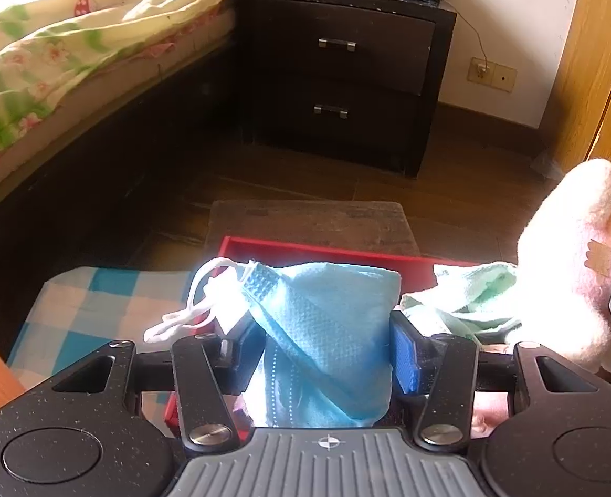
The point at (548, 316) and the red tray at (308, 249): which is further from the camera? the red tray at (308, 249)
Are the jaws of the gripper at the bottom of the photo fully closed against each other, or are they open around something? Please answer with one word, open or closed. Open
the point at (165, 74) further than 50 in from cam no
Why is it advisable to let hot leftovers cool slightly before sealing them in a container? Letting them cool slightly reduces the steam and condensation trapped inside the container.
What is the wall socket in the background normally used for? Supplying electricity to devices
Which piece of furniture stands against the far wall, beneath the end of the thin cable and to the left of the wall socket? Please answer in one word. Drawers
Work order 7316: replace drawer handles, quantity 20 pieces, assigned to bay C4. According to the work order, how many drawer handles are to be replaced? The work order calls for 20 pieces to be replaced.
Tell me the distance from the viewpoint to the point at (90, 235). Roughly is fine. 27 in
